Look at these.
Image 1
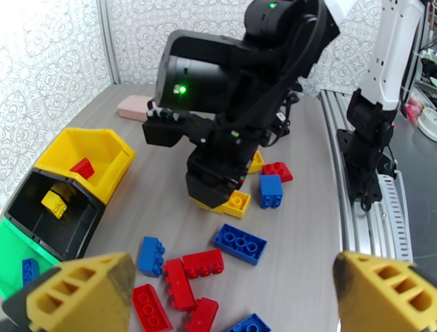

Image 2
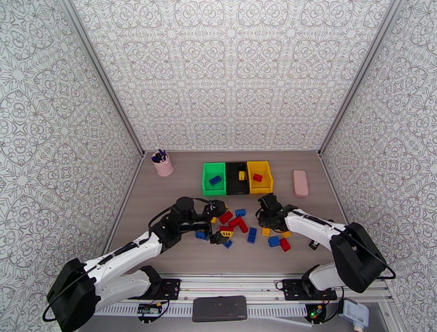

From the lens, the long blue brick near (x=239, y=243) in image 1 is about 287 millimeters away.
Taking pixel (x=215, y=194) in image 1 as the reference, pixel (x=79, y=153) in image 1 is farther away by 150 millimeters.
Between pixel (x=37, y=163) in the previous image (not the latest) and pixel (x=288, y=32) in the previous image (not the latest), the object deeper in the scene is pixel (x=37, y=163) in the previous image (not the latest).
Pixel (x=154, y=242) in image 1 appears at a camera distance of 268 millimeters.
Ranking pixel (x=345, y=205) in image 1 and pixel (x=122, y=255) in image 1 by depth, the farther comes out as pixel (x=345, y=205) in image 1.
